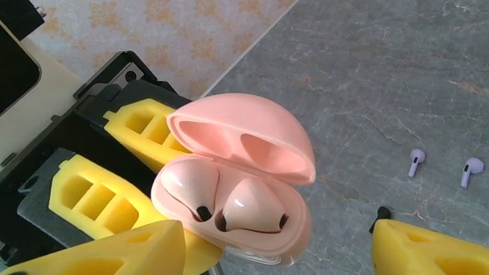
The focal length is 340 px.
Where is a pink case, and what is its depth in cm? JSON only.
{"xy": [251, 137], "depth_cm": 11.3}
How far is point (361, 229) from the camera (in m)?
0.391
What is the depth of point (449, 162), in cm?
37.4
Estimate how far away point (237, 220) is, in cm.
10.4
